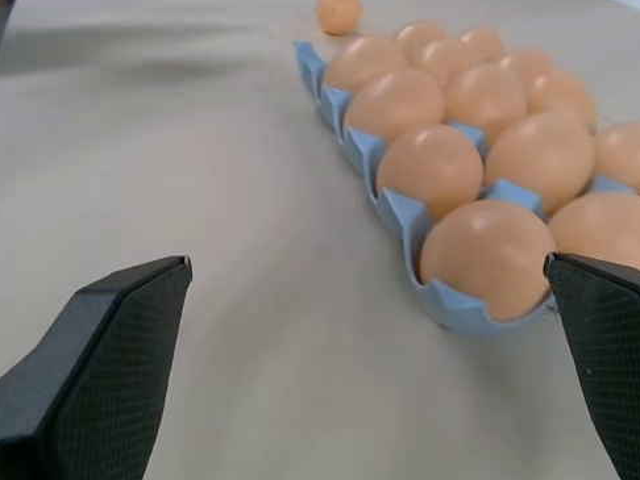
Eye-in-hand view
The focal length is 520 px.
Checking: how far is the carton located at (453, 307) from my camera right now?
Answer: 0.15 m.
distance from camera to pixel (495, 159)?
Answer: 0.21 m.
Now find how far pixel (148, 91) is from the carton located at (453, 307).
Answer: 0.24 m.
